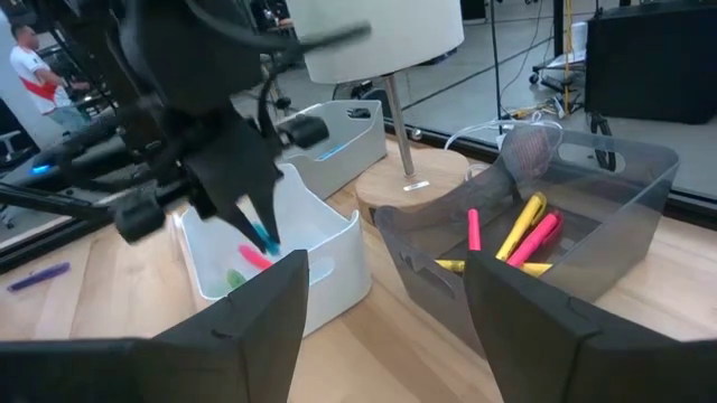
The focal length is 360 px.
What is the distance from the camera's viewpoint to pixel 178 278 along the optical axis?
44.9cm

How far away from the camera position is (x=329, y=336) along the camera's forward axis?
12.12 inches

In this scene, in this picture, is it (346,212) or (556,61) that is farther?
(556,61)

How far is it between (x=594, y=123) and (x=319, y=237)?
205.4 cm

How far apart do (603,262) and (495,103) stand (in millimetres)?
3030

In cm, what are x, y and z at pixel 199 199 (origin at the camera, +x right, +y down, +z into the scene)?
(-12.1, -0.3, 28.2)

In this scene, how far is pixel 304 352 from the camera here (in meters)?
0.302

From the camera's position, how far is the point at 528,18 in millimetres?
5024

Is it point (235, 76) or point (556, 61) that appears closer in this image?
point (235, 76)

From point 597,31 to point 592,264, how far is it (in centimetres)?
217.7

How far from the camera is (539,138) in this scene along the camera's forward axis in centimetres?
34.4

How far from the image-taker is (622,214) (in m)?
0.231

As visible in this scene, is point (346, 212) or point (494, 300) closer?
point (494, 300)

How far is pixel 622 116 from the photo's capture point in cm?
200.2

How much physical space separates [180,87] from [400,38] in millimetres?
189

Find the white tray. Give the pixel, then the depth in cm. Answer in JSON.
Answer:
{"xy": [335, 256], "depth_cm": 28.9}

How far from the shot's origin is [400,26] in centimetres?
30.0

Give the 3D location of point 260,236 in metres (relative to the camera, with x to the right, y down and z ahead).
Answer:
(-0.089, 0.031, 0.339)
